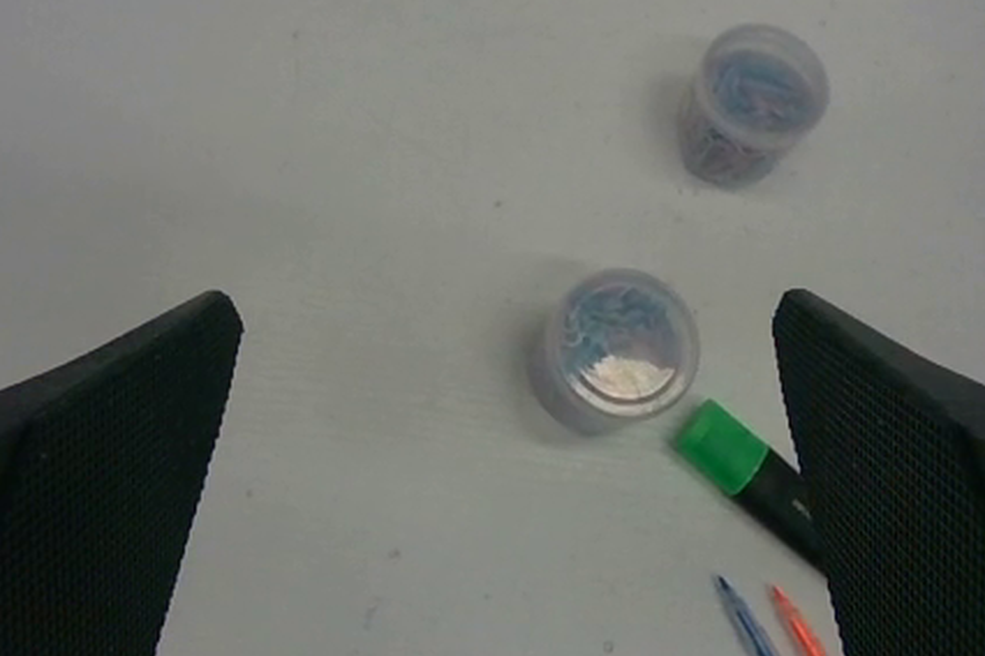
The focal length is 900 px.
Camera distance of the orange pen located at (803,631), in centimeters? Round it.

37 centimeters

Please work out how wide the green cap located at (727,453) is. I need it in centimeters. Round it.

3 centimeters

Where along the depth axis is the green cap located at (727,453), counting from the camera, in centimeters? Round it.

37 centimeters

